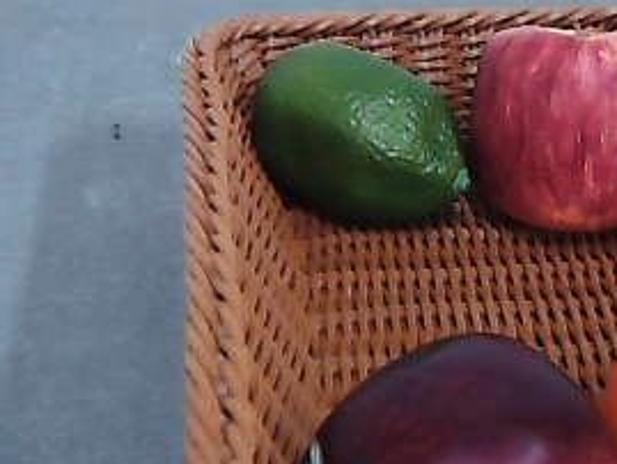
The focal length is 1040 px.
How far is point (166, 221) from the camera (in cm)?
39.5
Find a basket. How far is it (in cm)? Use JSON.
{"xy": [303, 299], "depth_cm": 33.1}
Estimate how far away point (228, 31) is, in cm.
39.1
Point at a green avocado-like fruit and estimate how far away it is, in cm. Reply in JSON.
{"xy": [354, 136], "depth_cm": 34.4}
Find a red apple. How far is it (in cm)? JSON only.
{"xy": [574, 104], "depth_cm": 32.9}
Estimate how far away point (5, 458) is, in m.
0.289
